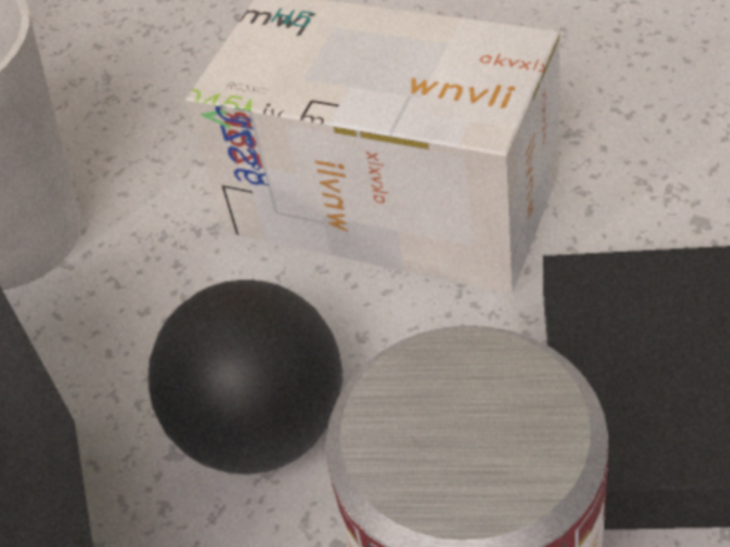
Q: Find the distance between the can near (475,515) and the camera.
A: Around 25.9 centimeters.
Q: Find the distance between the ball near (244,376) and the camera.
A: Around 36.9 centimeters.
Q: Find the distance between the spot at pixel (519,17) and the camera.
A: Around 56.4 centimeters.
